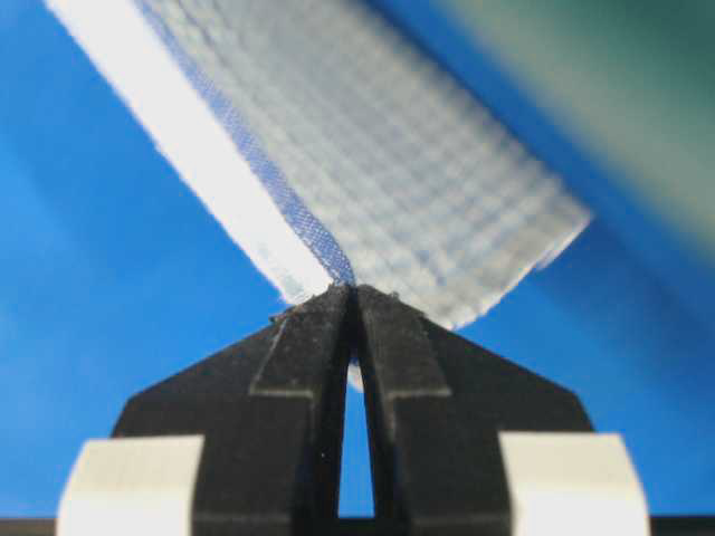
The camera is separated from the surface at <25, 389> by 337 mm.
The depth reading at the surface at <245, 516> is 74 mm.
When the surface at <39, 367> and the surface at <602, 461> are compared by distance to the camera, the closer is the surface at <602, 461>.
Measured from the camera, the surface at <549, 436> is 80 mm away.
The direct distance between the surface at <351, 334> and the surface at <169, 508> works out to 74 mm.
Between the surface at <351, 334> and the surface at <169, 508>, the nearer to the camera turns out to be the surface at <169, 508>.
